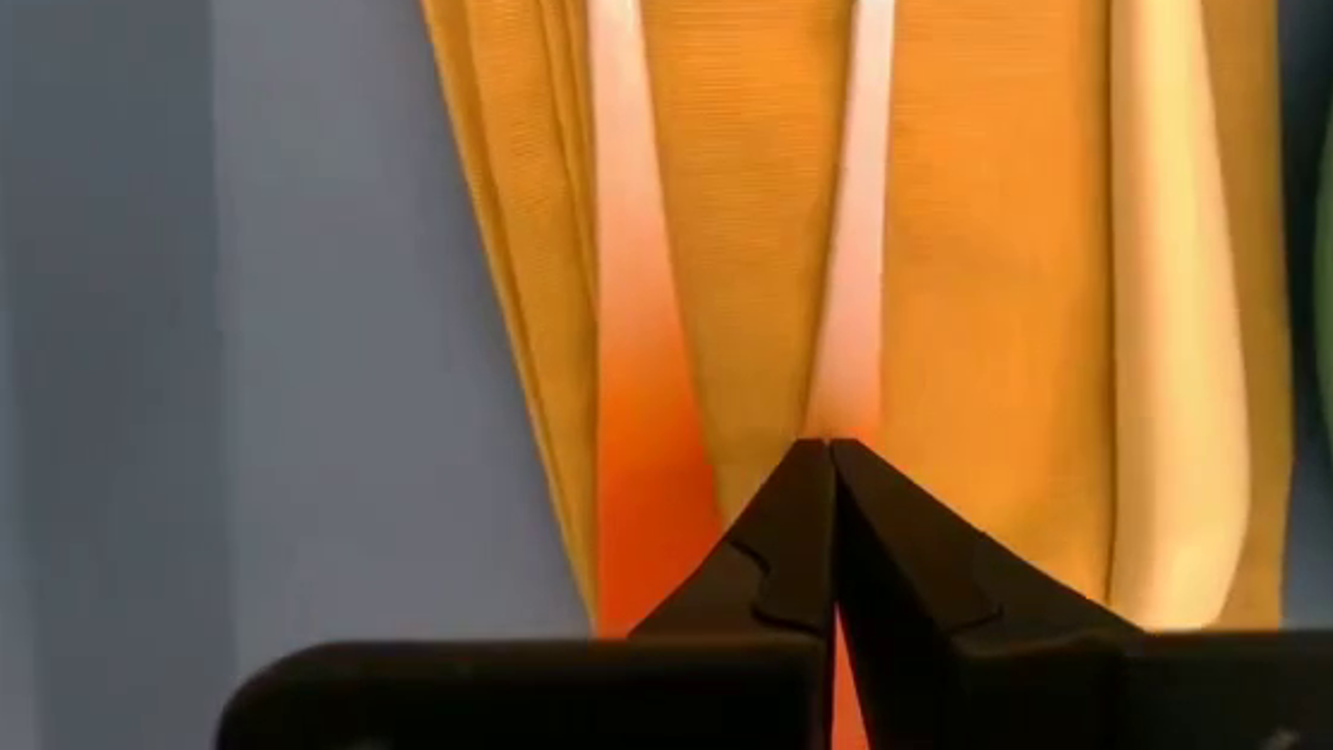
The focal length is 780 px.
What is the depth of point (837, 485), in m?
0.09
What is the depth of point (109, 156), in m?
0.10
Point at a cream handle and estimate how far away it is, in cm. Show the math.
Location: (1180, 389)
Endpoints: (1116, 274), (1233, 274)
Apparent size = 1233 − 1116 = 117 px
Real size ≈ 1.8 cm
Depth = focal length × real size / apparent size = 780 × 1.8 / 117 = 12.0 cm
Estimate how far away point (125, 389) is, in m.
0.10
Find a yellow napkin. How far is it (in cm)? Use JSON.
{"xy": [998, 382], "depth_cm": 12.1}
